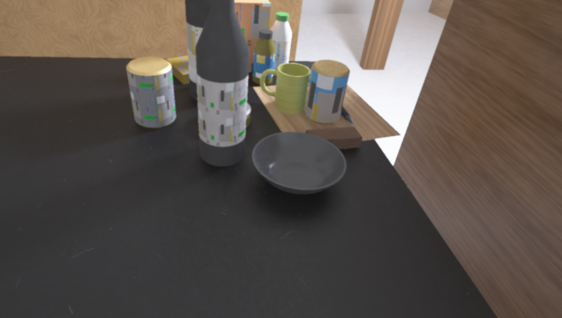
Question: What distance separates the can @ (152, 91) from the camera?
[1] 24.5 in
[2] 53.5 in
[3] 5.1 in
[4] 11.2 in
Answer: 1

Question: For this image, determine the depth of the block @ (339, 136).
[1] 17.7 in
[2] 26.1 in
Answer: 2

Question: Estimate how far from the lens the surface at (123, 85) is.
[1] 94.7 in
[2] 31.0 in
[3] 54.2 in
Answer: 2

Question: How far is the surface at (259, 30) away from the can @ (152, 91)?
[1] 5.9 in
[2] 8.8 in
[3] 13.1 in
Answer: 3

Question: Which has the lower depth value, the bottle @ (264, 56) or the surface at (94, 280)?
[1] the bottle @ (264, 56)
[2] the surface at (94, 280)
Answer: 2

